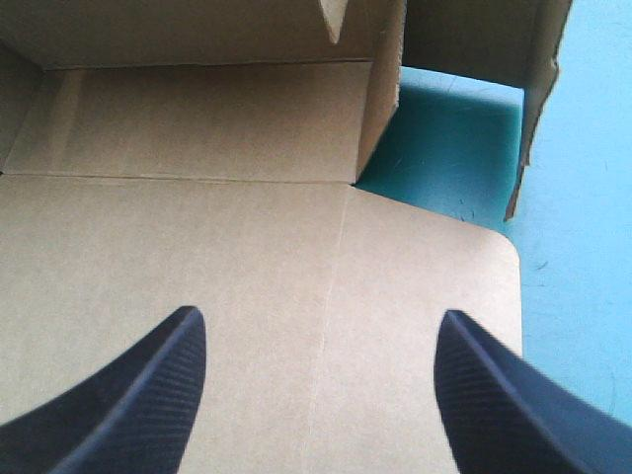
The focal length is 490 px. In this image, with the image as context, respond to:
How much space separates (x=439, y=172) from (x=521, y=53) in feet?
0.259

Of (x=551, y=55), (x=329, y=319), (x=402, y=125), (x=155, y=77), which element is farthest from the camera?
(x=155, y=77)

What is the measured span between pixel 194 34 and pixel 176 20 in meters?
0.017

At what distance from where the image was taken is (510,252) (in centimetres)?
26.3

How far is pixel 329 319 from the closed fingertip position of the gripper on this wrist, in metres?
0.145

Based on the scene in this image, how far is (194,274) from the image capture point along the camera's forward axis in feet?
0.968

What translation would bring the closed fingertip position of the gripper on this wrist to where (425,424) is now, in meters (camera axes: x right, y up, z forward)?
(0.051, -0.067, 0.108)

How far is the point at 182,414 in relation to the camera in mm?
104

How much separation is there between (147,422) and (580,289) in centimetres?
22.9

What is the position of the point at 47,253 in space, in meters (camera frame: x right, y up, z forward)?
(-0.175, -0.026, 0.324)

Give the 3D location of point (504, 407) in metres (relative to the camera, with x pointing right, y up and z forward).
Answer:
(0.032, -0.033, 0.084)

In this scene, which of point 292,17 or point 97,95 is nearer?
point 292,17

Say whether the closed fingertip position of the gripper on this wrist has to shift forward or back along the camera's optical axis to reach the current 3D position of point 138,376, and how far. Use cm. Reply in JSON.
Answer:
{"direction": "back", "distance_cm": 3.7}

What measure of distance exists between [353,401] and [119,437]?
0.185 metres

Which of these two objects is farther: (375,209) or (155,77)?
(155,77)

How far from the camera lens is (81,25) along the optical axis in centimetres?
33.8

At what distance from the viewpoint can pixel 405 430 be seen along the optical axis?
23.1 centimetres

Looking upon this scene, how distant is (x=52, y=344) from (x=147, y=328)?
0.059m

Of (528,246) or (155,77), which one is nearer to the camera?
(528,246)

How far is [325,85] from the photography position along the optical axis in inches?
13.69

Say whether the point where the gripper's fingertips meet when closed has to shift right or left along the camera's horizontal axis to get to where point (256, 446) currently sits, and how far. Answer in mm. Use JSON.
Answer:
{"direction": "left", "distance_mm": 30}

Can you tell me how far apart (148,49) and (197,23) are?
6.0cm

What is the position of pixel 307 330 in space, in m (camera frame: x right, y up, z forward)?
(-0.004, -0.063, 0.264)

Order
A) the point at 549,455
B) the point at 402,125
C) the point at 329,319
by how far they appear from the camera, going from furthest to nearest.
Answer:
the point at 402,125
the point at 329,319
the point at 549,455

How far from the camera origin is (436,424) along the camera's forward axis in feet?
0.754

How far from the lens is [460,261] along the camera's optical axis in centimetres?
26.6

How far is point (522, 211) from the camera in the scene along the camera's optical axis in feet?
0.897
